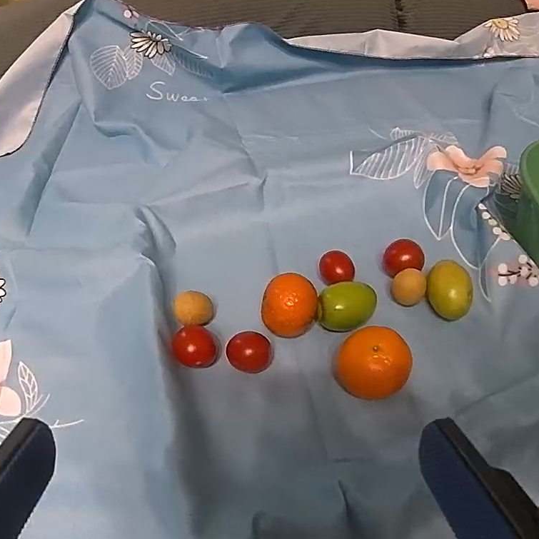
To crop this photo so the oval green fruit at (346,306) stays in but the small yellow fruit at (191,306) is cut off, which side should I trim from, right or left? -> left
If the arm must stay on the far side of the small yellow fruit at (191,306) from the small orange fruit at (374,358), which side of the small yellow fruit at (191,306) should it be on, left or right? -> left
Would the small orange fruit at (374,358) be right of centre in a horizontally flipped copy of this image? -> no
